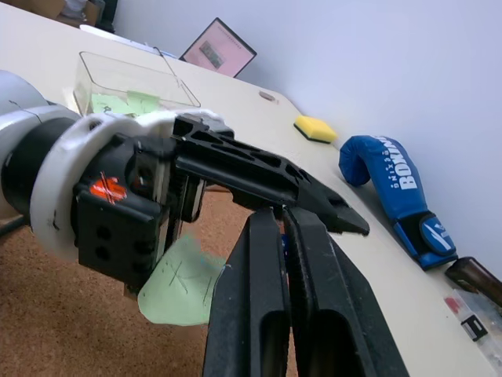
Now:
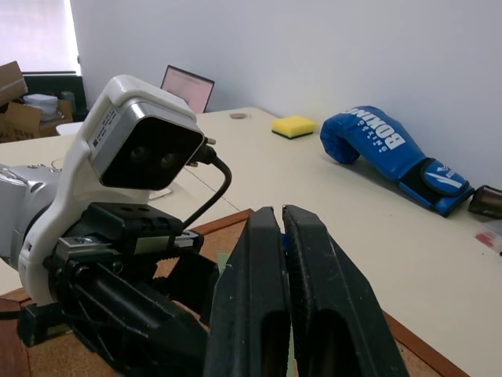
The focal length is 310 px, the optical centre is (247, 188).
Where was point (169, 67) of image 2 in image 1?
[216, 19]
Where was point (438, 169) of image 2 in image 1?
[435, 225]
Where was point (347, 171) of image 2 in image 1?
[351, 192]
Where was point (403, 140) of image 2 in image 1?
[415, 186]
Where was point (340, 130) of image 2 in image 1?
[364, 151]
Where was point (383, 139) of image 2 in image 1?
[399, 177]
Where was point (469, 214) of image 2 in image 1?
[444, 276]
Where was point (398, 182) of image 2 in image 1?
[395, 222]
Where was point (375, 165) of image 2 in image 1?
[381, 197]
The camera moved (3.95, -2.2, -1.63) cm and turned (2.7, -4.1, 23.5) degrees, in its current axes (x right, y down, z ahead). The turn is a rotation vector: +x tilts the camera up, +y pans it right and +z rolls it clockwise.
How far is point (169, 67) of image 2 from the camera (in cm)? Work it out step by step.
Same point in image 1: (216, 19)
Lens distortion: small
Without the rotation = (216, 19) rotated by (-2.7, 4.1, -23.5) degrees = (179, 60)
Disparity in x = 179 − 169 = 10 px
Pixels from centre = 179 − 247 = -68 px
Depth = (focal length × move right − pixels from centre × move ahead) ÷ disparity = (310 × 3.95 − (-68) × (-1.63)) ÷ 10 = (1224.5 − 110.84) ÷ 10 = 1113.66 ÷ 10 = 111.4 cm
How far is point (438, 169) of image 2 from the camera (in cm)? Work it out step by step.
Same point in image 1: (435, 225)
Lens distortion: small
Without the rotation = (435, 225) rotated by (-2.7, 4.1, -23.5) degrees = (469, 155)
Disparity in x = 469 − 438 = 31 px
Pixels from centre = 469 − 247 = 222 px
Depth = (focal length × move right − pixels from centre × move ahead) ÷ disparity = (310 × 3.95 − 222 × (-1.63)) ÷ 31 = (1224.5 − (-361.86)) ÷ 31 = 1586.36 ÷ 31 = 51.2 cm
